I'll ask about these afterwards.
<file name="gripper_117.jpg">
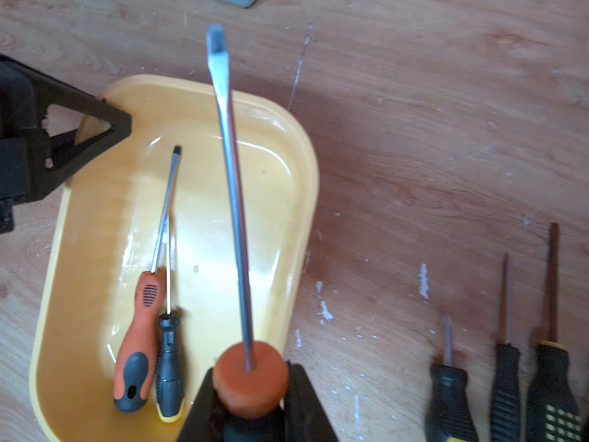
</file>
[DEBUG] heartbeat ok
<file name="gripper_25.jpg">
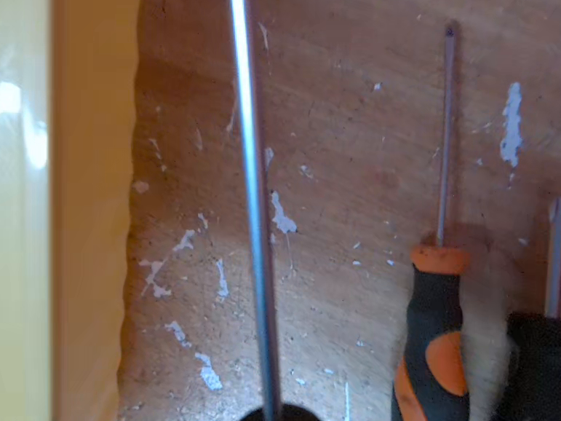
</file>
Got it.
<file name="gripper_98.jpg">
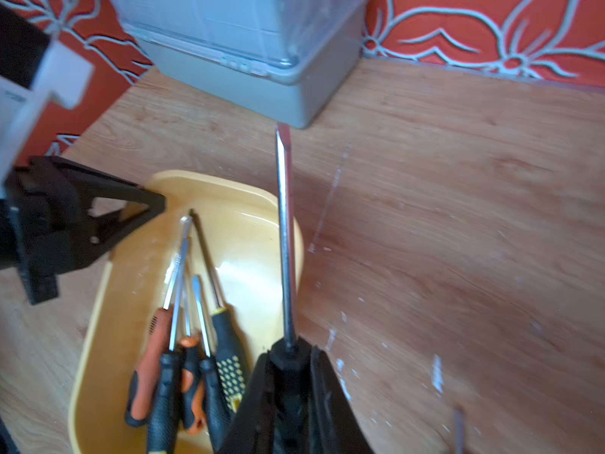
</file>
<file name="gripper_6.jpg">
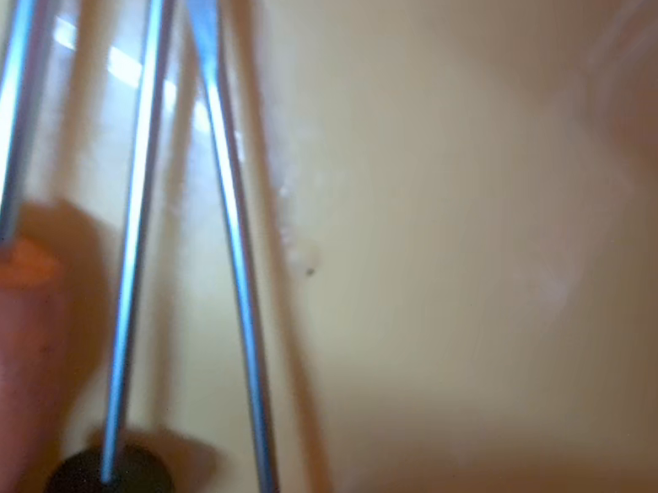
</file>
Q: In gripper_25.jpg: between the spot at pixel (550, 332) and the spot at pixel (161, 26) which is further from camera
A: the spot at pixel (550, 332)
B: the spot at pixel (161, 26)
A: B
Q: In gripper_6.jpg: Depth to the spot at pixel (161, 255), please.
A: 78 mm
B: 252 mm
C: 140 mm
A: A
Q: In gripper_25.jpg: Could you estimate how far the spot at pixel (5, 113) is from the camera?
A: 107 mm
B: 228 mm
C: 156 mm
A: C
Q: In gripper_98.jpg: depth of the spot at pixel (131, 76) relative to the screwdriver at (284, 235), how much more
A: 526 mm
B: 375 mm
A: A
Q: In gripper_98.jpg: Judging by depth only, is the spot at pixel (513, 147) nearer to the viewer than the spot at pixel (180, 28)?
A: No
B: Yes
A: B
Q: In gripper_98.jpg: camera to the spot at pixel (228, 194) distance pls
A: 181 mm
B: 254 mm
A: B
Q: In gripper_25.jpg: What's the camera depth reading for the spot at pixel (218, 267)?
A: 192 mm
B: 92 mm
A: A
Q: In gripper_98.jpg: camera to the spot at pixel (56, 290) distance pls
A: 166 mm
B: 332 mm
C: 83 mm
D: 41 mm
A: A
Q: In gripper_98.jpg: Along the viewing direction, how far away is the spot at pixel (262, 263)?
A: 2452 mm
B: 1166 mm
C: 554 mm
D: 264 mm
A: D
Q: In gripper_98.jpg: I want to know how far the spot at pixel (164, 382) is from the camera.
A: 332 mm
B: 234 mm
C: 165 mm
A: B
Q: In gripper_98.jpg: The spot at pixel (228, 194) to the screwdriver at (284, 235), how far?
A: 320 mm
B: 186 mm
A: B
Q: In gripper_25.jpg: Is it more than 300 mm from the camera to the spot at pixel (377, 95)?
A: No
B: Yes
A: A
